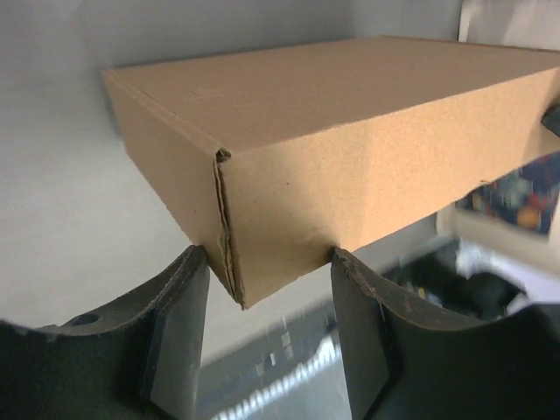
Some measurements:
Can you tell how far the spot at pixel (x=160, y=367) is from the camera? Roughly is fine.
About 8 cm.
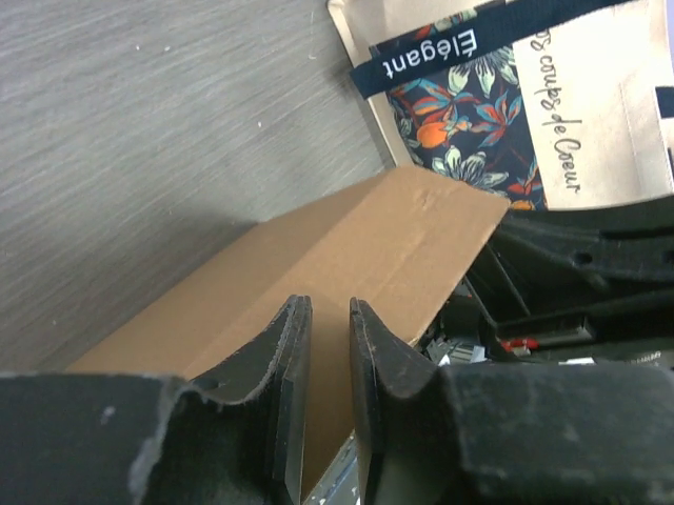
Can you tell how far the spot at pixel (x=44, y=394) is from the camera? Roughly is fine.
About 3 cm.
